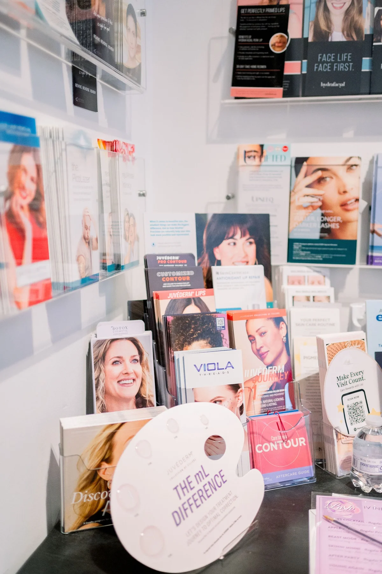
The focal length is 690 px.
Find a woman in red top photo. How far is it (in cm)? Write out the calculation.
Pixel: (27, 223)
Edges: (21, 145), (30, 305)
Size in the image = √((30 - 21)² + (305 - 145)²) = 160 px
True size ≈ 19.6 cm
Distance from the camera = focal length · true size / size in the image = 690 · 19.6 / 160 = 84.5 cm
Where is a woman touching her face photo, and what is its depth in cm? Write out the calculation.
Pixel: (327, 195)
Edges: (325, 238), (328, 157)
Size in the image = √((328 - 325)² + (238 - 157)²) = 81 px
True size ≈ 16.1 cm
Distance from the camera = focal length · true size / size in the image = 690 · 16.1 / 81 = 137.1 cm
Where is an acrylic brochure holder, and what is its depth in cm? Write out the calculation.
Pixel: (282, 447)
Edges: (289, 383), (290, 485)
Size in the image = √((290 - 289)² + (485 - 383)²) = 102 px
True size ≈ 16.0 cm
Distance from the camera = focal length · true size / size in the image = 690 · 16.0 / 102 = 108.2 cm
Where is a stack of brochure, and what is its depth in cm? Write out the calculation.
Pixel: (71, 207)
Edges: (66, 131), (75, 287)
Size in the image = √((75 - 66)² + (287 - 131)²) = 156 px
True size ≈ 21.4 cm
Distance from the camera = focal length · true size / size in the image = 690 · 21.4 / 156 = 94.7 cm
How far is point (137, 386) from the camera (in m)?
1.09
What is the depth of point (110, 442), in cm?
97.3
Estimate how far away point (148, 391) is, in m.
1.10
